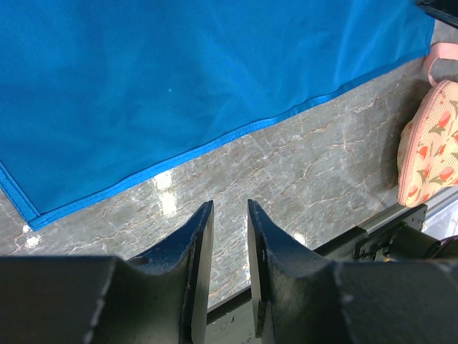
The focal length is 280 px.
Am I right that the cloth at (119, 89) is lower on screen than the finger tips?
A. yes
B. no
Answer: B
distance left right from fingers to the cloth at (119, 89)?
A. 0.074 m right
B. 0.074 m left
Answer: B
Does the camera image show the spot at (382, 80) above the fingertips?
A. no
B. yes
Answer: B
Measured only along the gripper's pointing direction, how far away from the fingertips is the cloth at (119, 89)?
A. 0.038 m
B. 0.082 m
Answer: B
